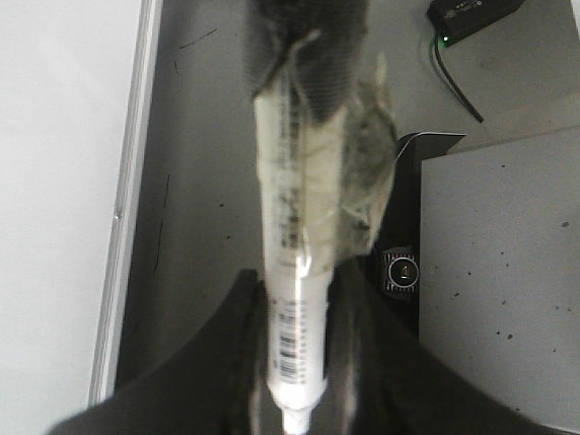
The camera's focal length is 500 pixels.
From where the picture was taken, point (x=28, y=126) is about 11.4 inches away.
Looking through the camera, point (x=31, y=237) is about 11.6 inches away.
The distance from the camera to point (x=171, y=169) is 38.5 inches.
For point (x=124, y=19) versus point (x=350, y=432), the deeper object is point (x=124, y=19).
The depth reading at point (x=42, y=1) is 11.6 inches.
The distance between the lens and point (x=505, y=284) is 23.7 inches.
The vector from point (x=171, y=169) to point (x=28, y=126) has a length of 27.3 inches.
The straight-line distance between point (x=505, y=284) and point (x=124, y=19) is 19.7 inches.
